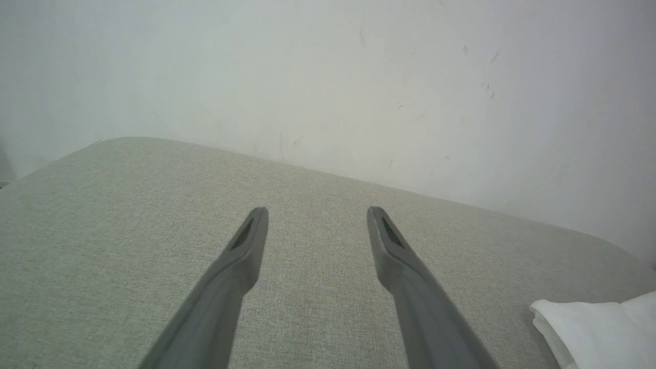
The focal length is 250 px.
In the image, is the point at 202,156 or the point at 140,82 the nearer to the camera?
the point at 202,156

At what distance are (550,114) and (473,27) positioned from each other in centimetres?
27.3

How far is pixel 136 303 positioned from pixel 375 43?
0.524 m

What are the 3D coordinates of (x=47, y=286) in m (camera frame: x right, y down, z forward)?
(-0.208, 0.081, 0.175)

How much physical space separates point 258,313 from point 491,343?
0.199 metres

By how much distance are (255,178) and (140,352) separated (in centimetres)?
24.5

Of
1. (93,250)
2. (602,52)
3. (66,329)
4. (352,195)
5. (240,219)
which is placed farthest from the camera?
(602,52)

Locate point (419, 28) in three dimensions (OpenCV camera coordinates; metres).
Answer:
(0.178, -0.285, 0.470)

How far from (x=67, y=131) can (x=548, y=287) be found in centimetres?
99.1

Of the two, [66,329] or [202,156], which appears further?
[202,156]

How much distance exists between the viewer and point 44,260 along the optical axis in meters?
0.192

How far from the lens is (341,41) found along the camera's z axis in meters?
0.485

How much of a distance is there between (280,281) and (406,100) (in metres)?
0.460

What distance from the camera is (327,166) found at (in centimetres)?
62.2

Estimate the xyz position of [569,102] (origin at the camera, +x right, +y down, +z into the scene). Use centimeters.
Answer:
(53.2, -16.8, 52.6)

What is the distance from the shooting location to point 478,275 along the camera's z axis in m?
0.278

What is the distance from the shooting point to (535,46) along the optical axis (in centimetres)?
47.7

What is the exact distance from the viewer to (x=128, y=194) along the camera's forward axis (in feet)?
0.924

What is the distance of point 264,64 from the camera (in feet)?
1.676

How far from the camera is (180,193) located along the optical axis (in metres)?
0.303

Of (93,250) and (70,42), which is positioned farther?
(70,42)

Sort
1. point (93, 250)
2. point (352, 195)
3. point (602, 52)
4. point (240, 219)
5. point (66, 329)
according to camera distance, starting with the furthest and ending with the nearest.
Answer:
point (602, 52), point (352, 195), point (240, 219), point (93, 250), point (66, 329)

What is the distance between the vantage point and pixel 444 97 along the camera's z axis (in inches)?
20.98
